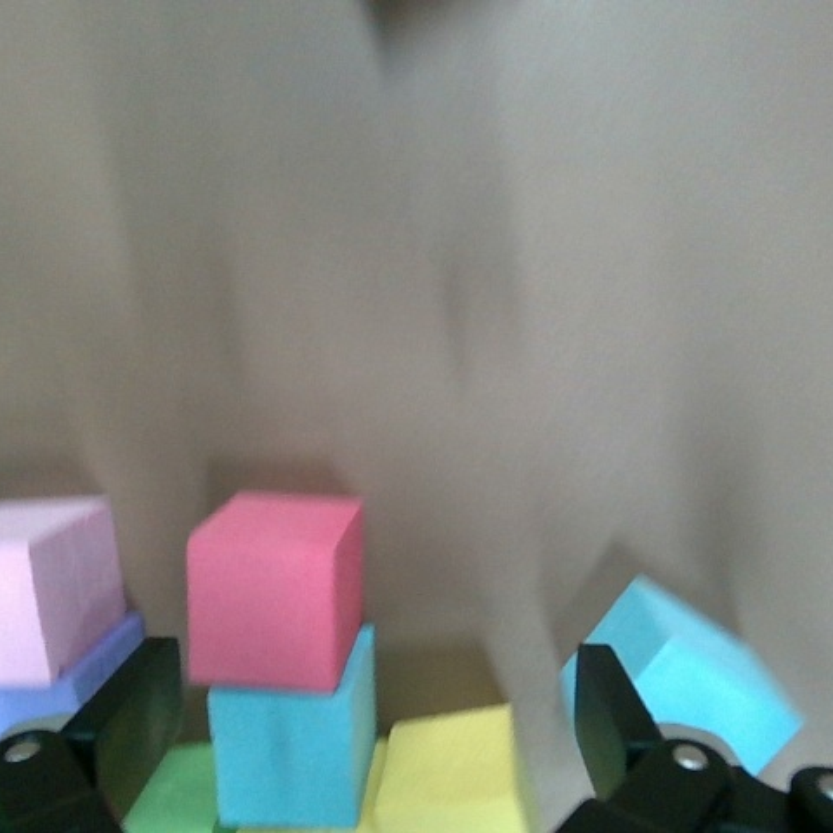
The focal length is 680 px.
Q: If the next step is backing off from the light blue cube at (295, 750), which way, left or right in the camera image, should the gripper head?
A: Right
Q: If a conveyor moved the pink block at (9, 589) sideways until it reached the gripper, would it carry the pink block at (9, 589) left or right in the camera image?
A: Right
Q: A sideways reach starts at the light blue cube at (295, 750) and ends at the pink block at (9, 589). Which image direction is that, right or left?
A: Left
